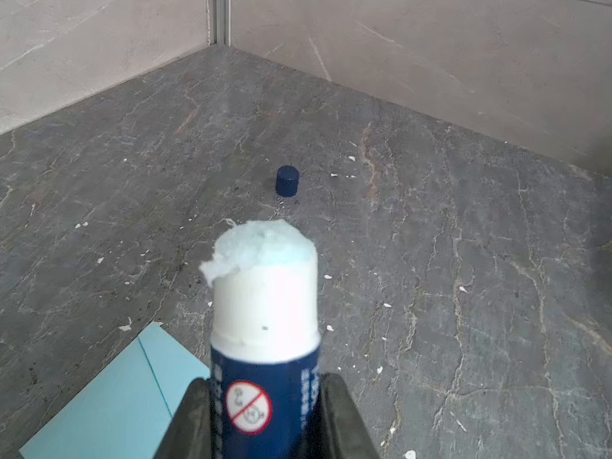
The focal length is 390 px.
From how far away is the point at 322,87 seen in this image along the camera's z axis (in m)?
0.652

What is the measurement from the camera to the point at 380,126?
1.908ft

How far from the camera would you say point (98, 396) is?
0.275 metres

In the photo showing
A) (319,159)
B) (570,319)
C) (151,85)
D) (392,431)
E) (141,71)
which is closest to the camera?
(392,431)

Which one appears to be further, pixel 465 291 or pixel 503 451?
pixel 465 291

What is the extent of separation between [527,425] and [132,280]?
32.4cm

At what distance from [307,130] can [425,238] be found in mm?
222

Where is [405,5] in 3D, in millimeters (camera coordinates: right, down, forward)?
(157, -336, 609)

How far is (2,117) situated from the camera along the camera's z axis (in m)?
0.476

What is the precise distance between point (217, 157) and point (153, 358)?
0.257m

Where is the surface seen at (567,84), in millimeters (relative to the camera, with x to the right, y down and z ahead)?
(365, -194, 572)

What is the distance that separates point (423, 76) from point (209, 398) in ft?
2.201

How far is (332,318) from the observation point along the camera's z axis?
1.144ft

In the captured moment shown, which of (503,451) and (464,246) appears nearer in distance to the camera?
(503,451)

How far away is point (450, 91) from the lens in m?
0.651

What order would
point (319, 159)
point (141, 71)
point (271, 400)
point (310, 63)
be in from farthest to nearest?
point (310, 63)
point (141, 71)
point (319, 159)
point (271, 400)

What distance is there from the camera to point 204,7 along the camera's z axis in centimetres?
72.3

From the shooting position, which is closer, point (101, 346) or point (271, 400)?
point (271, 400)

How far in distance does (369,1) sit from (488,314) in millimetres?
498

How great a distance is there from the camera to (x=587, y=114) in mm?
582

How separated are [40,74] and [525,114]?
2.358 ft

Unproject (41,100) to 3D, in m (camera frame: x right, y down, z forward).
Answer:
(-0.383, -0.174, 0.514)

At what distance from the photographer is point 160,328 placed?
31.4cm
